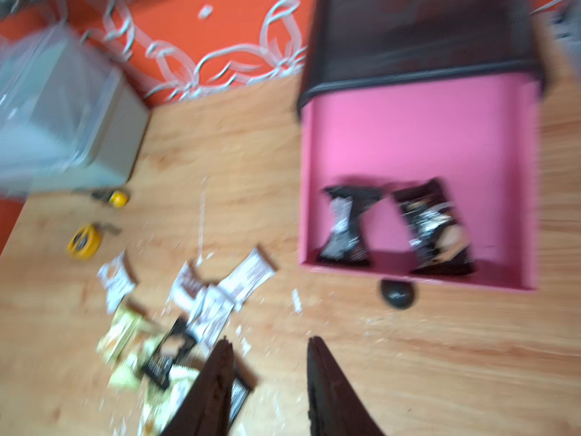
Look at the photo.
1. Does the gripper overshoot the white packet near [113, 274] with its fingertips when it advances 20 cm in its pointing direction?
no
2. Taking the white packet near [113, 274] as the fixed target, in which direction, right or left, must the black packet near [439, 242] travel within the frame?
left
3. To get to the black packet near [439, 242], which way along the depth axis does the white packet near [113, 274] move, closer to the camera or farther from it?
closer
